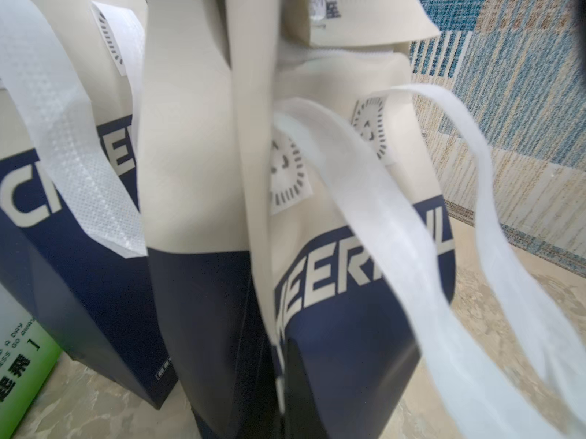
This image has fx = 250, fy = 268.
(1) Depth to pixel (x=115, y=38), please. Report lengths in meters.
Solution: 0.111
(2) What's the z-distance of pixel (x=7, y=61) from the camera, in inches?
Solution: 3.0
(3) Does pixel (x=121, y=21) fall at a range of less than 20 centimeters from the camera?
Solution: yes
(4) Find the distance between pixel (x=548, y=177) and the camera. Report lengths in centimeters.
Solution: 38.6
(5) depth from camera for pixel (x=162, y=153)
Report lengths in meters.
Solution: 0.061
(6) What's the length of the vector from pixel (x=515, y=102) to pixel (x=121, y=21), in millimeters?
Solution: 506
